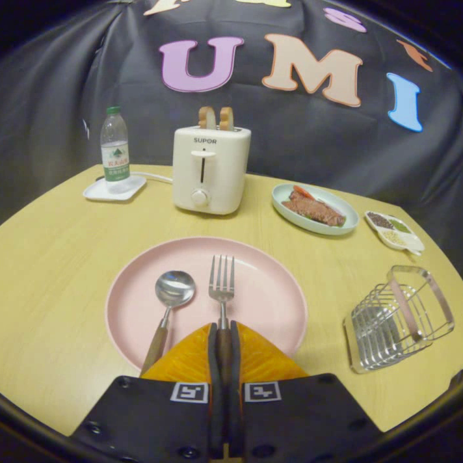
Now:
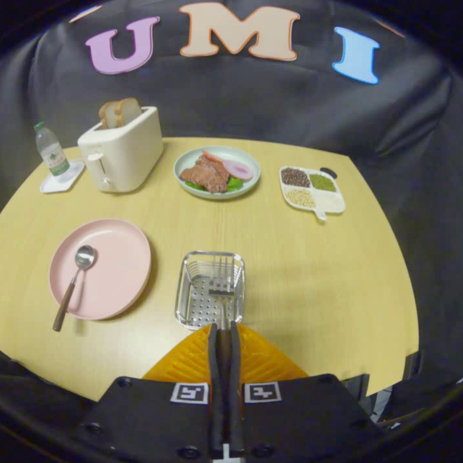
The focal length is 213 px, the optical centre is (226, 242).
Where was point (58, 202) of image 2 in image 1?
[110, 213]
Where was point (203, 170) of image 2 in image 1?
[309, 203]
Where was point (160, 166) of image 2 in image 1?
[248, 197]
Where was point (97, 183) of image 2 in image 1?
[180, 196]
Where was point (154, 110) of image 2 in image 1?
[250, 132]
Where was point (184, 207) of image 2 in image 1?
[296, 239]
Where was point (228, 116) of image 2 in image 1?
[300, 159]
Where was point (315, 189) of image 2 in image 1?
[399, 231]
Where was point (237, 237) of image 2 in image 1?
[362, 272]
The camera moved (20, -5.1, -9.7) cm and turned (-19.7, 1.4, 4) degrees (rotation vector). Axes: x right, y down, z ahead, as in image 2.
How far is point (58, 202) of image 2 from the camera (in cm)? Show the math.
In image 1: (110, 213)
Lens distortion: too large to triangulate
Estimated depth ≈ 42.9 cm
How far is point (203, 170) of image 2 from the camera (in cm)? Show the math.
In image 1: (309, 203)
Lens distortion: too large to triangulate
Estimated depth ≈ 45.8 cm
